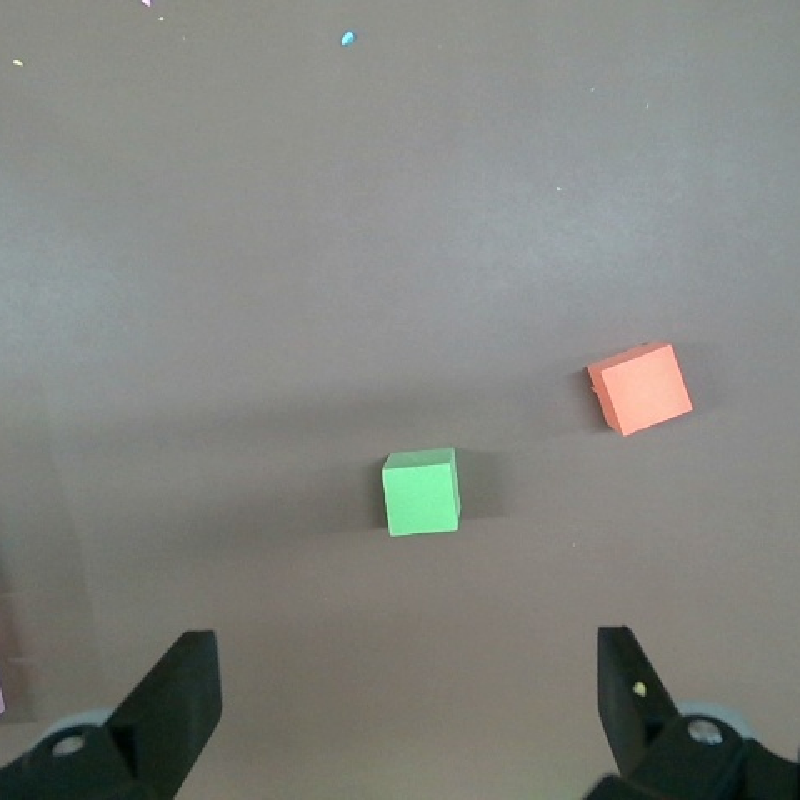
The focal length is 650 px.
Does the loose orange cube at (x=640, y=385) appear on the left or right relative to the tool tip? Reply in plain English. Right, I think.
Depth reading at the green cube at (x=422, y=494), in m? Reply in plain English. Estimated at 0.549 m.
Give me the depth of the loose orange cube at (x=640, y=385). Use m. Reply in plain English. Depth: 0.530 m.
Follow the gripper's pointing line: does it get within 0.03 m of the green cube at (x=422, y=494)? Return a boolean. false
How should the TCP move vertically in its camera image, up or down, to point straight at the loose orange cube at (x=640, y=385)? Reply in plain English. In the picture, up.
